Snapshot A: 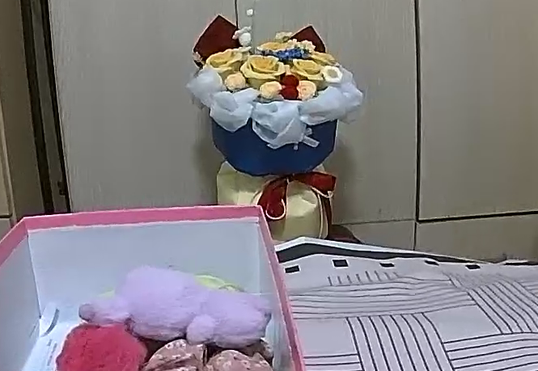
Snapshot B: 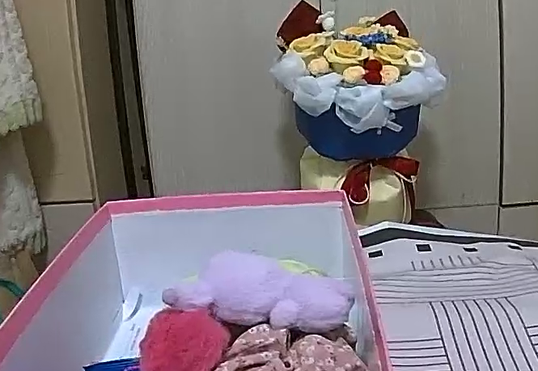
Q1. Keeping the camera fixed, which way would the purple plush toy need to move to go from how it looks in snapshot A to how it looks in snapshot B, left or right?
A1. Right.

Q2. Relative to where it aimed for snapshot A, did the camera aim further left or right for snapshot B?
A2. Left.

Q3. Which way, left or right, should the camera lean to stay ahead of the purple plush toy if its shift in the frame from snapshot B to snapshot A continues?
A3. Left.

